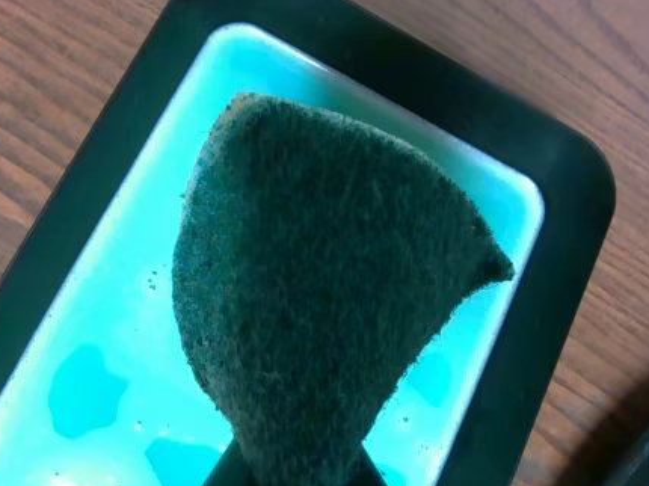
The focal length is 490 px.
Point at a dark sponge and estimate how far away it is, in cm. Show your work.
Location: (337, 251)
Edge pixels: (213, 398), (406, 143)
Size in the image = √((406 - 213)² + (398 - 143)²) = 320 px
Actual size ≈ 4.9 cm
Depth = focal length × actual size / size in the image = 490 × 4.9 / 320 = 7.5 cm
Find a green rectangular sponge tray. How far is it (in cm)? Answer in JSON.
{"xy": [74, 429], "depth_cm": 18.8}
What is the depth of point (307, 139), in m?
0.073
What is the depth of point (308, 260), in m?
0.071
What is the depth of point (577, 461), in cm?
22.2
